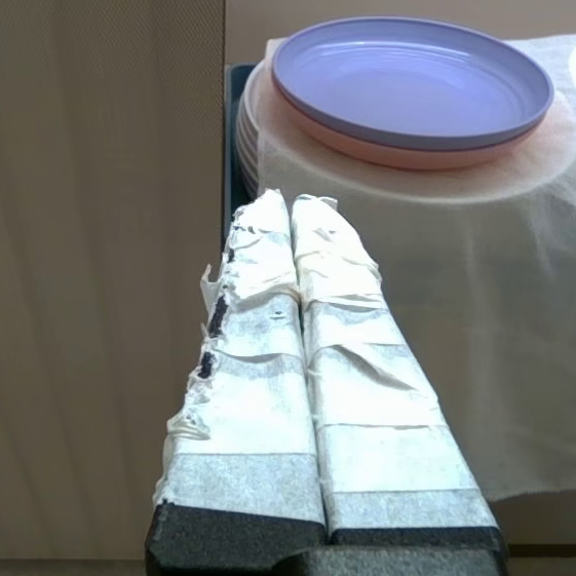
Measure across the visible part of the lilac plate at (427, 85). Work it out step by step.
Physical size: about 19.4 cm
Edges: (273, 67), (552, 100)
Size in pixels = sqrt((552 - 273)^2 + (100 - 67)^2) = 281 px
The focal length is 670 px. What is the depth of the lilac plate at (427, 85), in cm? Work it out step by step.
Distance = focal length * physical size / size in pixels = 670 * 19.4 / 281 = 46.3 cm
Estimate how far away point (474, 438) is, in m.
0.480
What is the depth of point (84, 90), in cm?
31.9
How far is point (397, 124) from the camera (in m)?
0.463
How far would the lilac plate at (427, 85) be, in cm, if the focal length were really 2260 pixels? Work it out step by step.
Distance = focal length * physical size / size in pixels = 2260 * 19.4 / 281 = 156.0 cm
